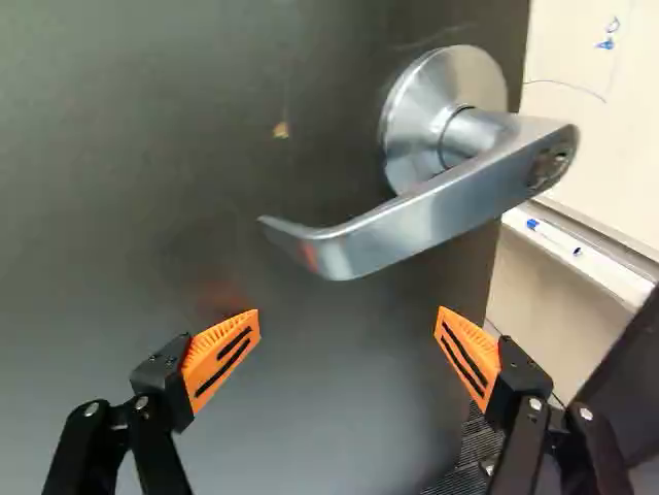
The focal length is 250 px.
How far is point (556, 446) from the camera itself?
10.2 centimetres

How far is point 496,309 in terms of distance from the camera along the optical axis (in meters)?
0.952

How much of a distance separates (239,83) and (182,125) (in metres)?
0.035

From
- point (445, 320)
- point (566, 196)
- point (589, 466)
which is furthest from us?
point (566, 196)

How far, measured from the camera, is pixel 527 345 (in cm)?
83.5

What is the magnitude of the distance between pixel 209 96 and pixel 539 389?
20.5 centimetres

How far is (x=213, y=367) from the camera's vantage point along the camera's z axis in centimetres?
13.6

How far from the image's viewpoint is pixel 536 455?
0.082 meters

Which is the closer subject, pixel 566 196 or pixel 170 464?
pixel 170 464

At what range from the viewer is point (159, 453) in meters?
0.084

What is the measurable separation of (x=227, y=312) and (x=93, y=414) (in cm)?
7.7

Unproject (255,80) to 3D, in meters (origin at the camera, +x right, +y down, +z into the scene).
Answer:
(-0.041, -0.089, 0.121)

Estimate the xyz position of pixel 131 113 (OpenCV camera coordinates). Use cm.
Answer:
(-9.7, -6.8, 11.3)

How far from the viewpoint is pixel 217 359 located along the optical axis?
0.460 feet

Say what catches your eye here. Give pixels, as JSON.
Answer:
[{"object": "pale ledge", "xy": [597, 274]}, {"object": "marker", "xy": [555, 237]}]

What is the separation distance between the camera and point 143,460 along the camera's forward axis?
0.083 meters

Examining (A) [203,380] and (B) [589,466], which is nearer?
(B) [589,466]

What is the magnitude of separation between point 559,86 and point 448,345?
1.939ft
